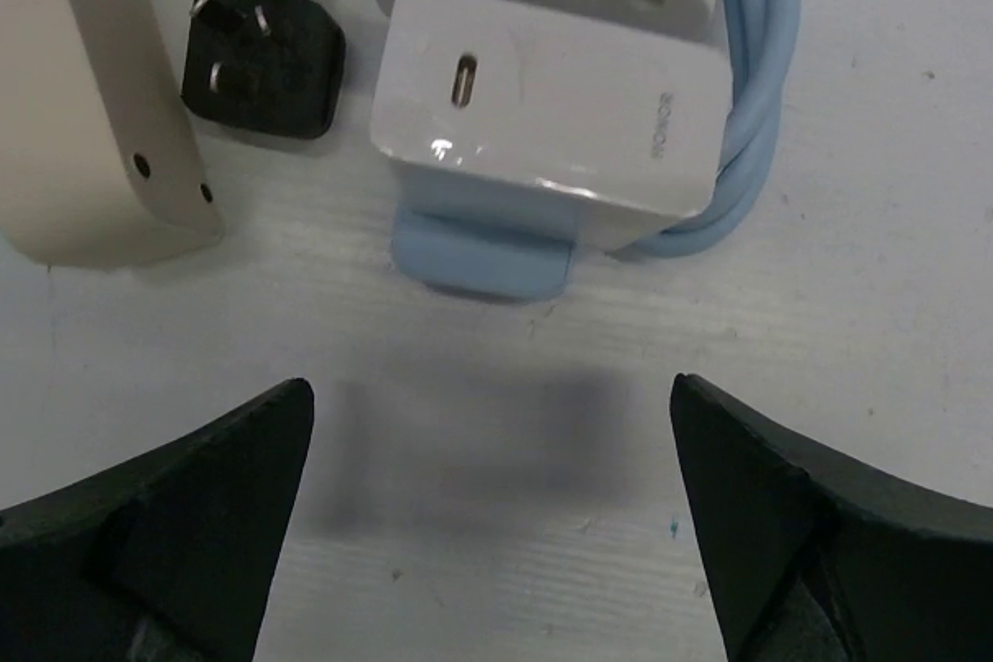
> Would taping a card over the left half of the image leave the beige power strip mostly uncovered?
no
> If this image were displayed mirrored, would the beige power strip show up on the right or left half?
right
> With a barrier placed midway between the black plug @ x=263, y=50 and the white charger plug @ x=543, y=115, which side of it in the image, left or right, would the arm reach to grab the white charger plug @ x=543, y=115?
right
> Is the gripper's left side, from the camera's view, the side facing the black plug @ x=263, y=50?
yes
